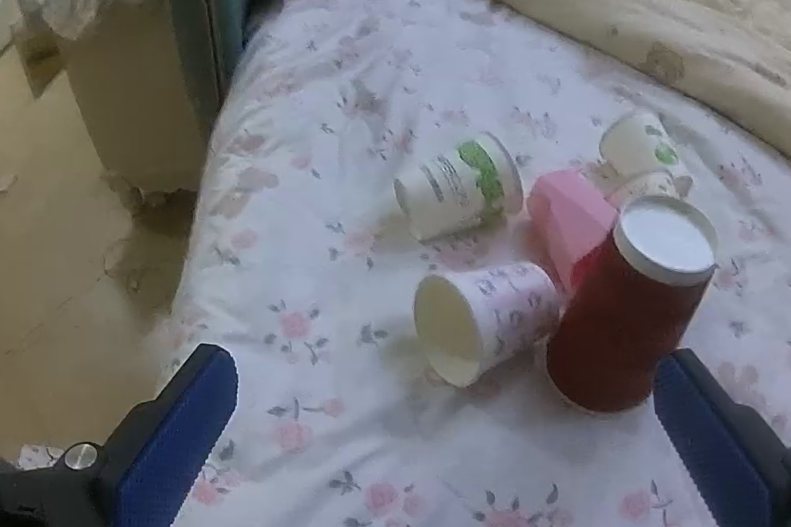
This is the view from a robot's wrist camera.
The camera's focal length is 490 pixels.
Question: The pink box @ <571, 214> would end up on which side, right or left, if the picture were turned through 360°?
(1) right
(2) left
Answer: (1) right

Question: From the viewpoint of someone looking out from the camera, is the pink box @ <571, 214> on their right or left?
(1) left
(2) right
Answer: (2) right

